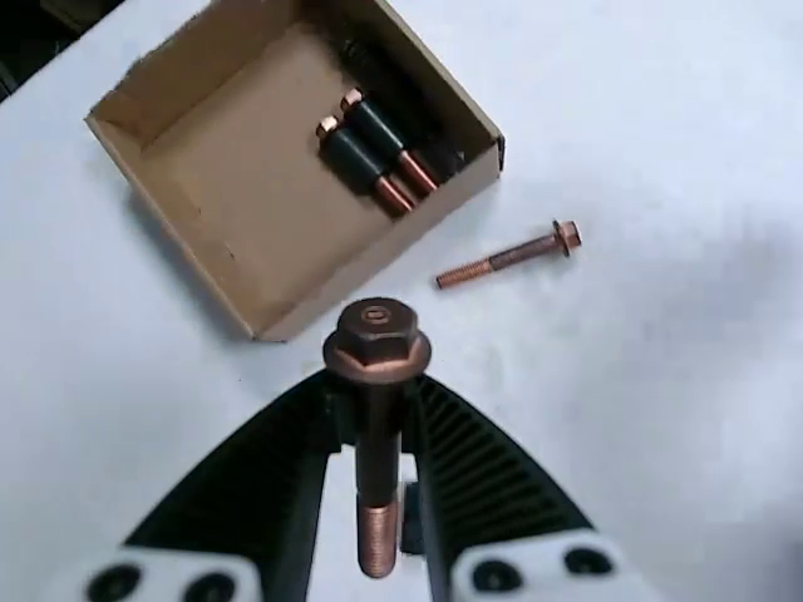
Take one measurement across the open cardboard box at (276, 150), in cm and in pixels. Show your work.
True size: about 15.1 cm
Edges: (170, 234), (419, 38)
Size in pixels = sqrt((419 - 170)^2 + (234 - 38)^2) = 317 px
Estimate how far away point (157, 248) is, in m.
0.335
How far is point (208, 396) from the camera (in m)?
0.320
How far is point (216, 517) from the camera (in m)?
0.086
